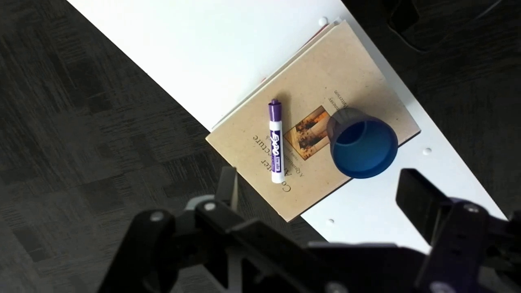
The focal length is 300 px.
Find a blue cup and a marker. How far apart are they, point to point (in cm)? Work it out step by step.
Blue cup: pixel (364, 152), depth ~ 39.9 cm
Marker: pixel (276, 146), depth ~ 41.3 cm
Offset in the image plane ~ 11.6 cm
Depth offset = 41.3 - 39.9 = 1.4 cm
Straight-line distance = sqrt(offset in the image plane**2 + depth offset**2) = sqrt(11.6**2 + 1.4**2) = 11.7 cm
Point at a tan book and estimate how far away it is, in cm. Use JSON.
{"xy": [313, 85], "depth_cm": 39.9}
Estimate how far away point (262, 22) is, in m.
0.459
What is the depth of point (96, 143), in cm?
120.7
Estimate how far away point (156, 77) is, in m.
0.492
